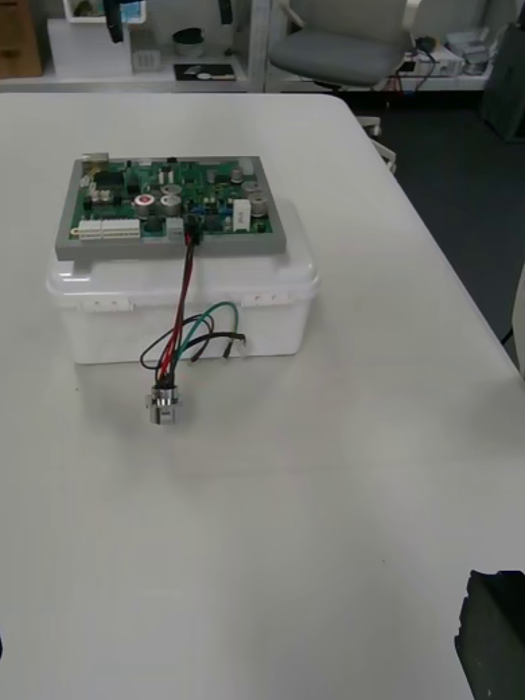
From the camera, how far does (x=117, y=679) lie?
34.3 cm

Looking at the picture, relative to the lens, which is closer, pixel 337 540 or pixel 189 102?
pixel 337 540

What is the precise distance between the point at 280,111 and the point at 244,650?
3.310ft

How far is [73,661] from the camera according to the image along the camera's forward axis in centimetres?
34.7

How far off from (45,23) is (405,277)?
2.54m

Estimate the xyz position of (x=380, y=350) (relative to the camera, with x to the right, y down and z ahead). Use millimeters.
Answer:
(130, 1, 593)

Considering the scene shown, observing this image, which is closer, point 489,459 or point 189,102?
point 489,459

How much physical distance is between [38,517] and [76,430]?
0.293 ft

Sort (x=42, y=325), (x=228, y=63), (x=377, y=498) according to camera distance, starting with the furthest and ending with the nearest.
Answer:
(x=228, y=63) → (x=42, y=325) → (x=377, y=498)

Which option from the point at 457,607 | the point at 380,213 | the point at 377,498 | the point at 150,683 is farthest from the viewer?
the point at 380,213

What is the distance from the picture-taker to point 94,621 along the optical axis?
36.7cm

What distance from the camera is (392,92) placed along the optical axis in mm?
2824

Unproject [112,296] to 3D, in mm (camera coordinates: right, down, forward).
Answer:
(-135, -48, 469)

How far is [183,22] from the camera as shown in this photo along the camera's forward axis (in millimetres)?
2667

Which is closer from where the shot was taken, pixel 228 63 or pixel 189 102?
pixel 189 102

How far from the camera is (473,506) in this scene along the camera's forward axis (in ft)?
1.51

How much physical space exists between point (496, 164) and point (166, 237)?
8.184 ft

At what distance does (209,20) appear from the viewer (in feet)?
8.84

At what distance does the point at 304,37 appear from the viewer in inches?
84.40

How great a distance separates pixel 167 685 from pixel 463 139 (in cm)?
289.0

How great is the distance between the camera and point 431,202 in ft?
7.23

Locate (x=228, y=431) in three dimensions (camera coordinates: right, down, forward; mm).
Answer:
(-33, 77, 495)

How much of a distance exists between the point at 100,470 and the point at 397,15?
7.084 feet
